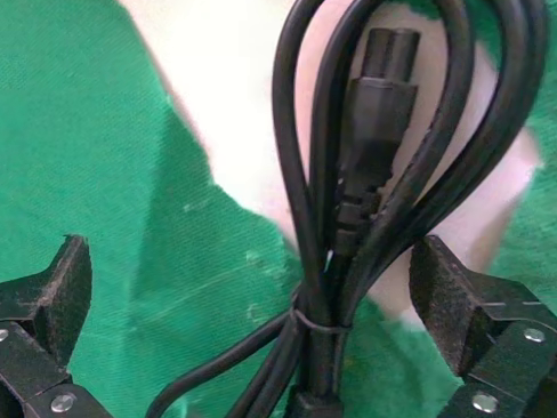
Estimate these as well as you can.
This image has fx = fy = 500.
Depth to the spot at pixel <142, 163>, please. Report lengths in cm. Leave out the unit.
19.0

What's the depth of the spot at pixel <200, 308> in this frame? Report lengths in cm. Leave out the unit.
19.4

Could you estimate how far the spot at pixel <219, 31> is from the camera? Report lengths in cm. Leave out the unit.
16.9

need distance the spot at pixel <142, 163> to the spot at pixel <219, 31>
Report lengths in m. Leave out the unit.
0.058

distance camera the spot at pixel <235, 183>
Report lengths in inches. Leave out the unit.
7.0

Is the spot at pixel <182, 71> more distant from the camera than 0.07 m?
yes

